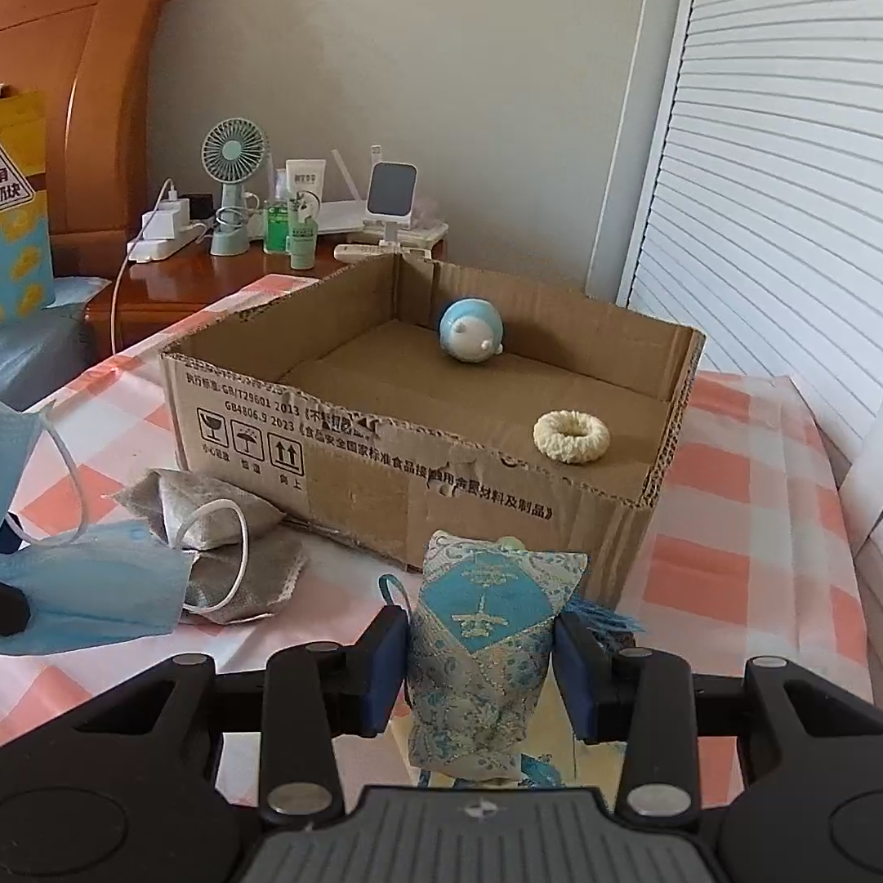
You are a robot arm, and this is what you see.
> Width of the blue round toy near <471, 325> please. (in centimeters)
roughly 5 centimeters
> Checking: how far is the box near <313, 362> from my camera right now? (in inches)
roughly 16 inches
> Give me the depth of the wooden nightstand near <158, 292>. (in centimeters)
roughly 69 centimeters
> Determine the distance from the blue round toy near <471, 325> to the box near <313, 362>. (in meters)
roughly 0.12 meters
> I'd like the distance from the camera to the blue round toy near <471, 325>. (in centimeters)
roughly 42 centimeters
